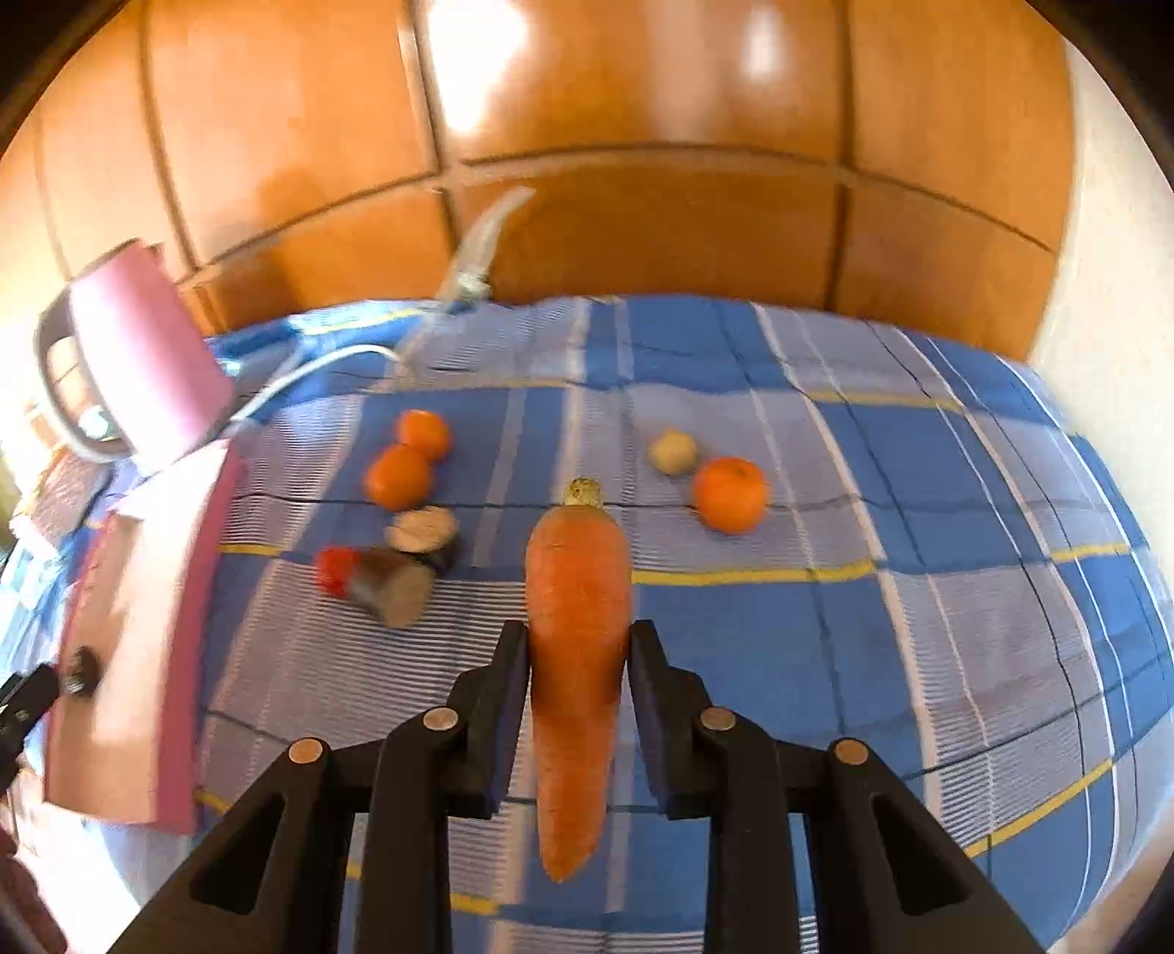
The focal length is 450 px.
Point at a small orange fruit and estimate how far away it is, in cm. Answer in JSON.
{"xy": [731, 492], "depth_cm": 21.1}
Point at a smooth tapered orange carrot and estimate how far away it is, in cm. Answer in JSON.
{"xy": [577, 555], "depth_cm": 11.4}
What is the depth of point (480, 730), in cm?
7.5
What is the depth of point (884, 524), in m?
0.216
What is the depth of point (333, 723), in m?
0.168
